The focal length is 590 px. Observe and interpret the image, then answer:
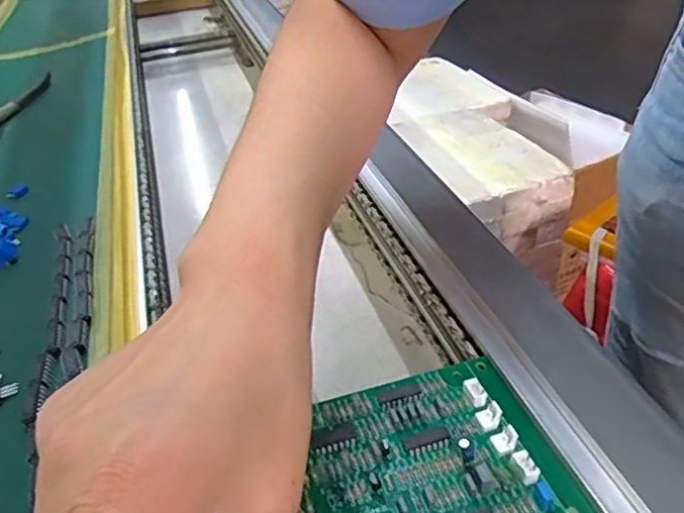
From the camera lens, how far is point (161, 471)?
131mm

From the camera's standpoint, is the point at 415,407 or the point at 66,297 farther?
the point at 66,297

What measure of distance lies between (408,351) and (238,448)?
0.295 metres

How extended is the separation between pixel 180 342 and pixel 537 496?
0.475ft

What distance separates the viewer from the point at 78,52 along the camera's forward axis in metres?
0.692

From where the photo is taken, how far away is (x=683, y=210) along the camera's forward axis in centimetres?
40.5

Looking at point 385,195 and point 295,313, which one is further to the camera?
point 385,195

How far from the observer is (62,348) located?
0.272 metres

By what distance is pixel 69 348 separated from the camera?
0.270 m

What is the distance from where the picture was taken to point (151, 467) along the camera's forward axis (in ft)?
0.429

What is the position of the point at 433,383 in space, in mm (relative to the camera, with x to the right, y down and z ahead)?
(41, 57, 266)

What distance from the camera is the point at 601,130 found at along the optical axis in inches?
50.62

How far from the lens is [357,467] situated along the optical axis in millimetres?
234

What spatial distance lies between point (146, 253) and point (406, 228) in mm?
164

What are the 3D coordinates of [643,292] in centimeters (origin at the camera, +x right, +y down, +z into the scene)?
(24.7, 3.0, 49.2)

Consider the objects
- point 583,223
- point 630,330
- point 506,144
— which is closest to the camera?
point 630,330

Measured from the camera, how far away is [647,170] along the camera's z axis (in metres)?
0.431

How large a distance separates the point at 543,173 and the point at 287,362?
74.5 cm

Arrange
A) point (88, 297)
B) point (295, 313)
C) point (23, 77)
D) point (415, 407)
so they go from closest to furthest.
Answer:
point (295, 313)
point (415, 407)
point (88, 297)
point (23, 77)

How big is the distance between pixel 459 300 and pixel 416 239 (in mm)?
59

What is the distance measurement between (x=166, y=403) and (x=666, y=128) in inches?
15.62

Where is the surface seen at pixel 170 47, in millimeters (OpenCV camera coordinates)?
(-288, -352, 976)

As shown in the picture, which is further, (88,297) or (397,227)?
(397,227)
